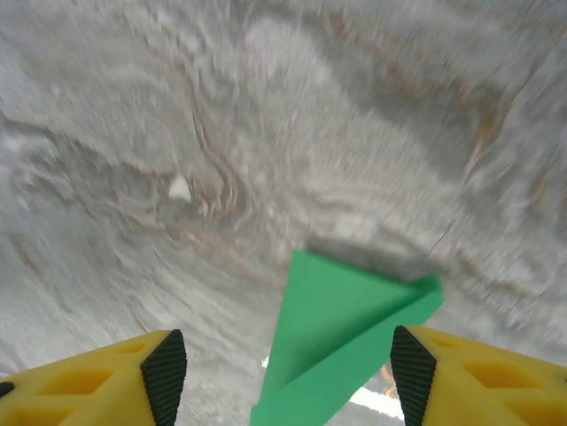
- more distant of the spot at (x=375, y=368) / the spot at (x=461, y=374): the spot at (x=375, y=368)
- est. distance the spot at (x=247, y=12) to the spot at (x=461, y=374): 9.6in
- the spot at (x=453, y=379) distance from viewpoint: 2.5in
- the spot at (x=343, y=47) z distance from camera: 8.1in
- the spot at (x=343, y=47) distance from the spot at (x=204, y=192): 5.2in
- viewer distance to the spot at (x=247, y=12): 9.2in
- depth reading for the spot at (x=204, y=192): 9.7in
